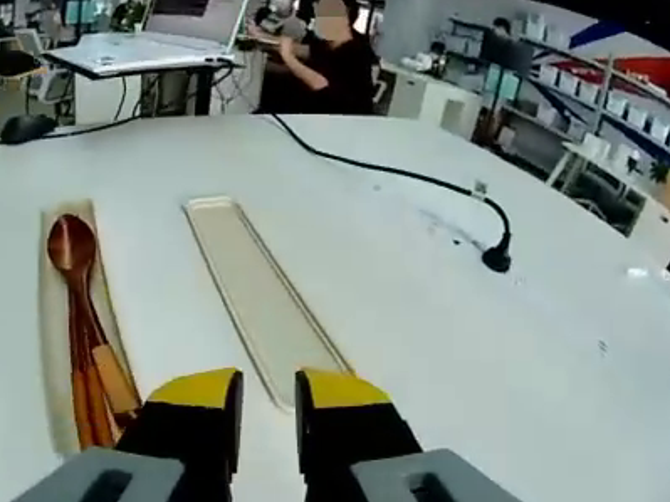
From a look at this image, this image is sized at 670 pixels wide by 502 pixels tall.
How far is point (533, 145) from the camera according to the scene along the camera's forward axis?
4147 mm

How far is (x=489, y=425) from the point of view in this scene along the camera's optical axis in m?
0.204

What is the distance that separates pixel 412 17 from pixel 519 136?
247.5cm

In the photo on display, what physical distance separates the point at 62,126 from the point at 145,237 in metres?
0.366

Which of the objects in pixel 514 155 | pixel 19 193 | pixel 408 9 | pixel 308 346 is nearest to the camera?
pixel 308 346

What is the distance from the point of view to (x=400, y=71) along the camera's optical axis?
308.6 centimetres

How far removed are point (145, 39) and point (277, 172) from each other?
1.724 ft

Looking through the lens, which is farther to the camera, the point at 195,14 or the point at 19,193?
the point at 195,14

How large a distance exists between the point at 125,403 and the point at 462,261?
338mm

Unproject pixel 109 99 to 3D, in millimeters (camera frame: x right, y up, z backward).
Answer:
(-1201, 809, -1505)

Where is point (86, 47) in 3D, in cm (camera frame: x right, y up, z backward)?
(-48.4, 40.2, -48.9)

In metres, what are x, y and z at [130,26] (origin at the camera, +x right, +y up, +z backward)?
(-1.949, 2.210, -2.529)

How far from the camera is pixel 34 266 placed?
0.661ft

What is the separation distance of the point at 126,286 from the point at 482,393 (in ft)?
0.879

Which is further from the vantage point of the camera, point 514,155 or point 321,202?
point 514,155

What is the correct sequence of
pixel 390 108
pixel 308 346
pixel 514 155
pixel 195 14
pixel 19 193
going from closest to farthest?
1. pixel 308 346
2. pixel 19 193
3. pixel 195 14
4. pixel 390 108
5. pixel 514 155

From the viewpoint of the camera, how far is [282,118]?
2.219 ft

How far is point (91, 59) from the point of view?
382mm

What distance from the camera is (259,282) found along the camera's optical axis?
268 millimetres

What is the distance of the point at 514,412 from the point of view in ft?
0.708

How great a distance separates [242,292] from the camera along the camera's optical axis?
0.254 metres

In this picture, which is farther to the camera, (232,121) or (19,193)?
(232,121)

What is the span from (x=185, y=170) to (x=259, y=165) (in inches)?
4.03
